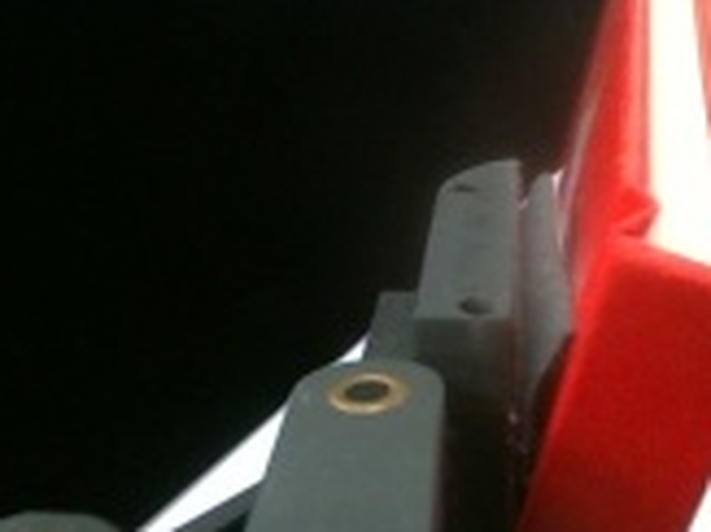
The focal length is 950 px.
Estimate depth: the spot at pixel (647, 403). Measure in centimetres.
about 7 cm
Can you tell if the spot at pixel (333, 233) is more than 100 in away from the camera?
no
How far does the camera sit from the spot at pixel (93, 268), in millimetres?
about 1238 mm
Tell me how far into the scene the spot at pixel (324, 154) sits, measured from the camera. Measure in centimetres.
about 140 cm
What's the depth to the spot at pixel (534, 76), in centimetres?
about 160 cm
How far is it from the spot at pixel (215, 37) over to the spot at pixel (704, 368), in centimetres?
about 129 cm
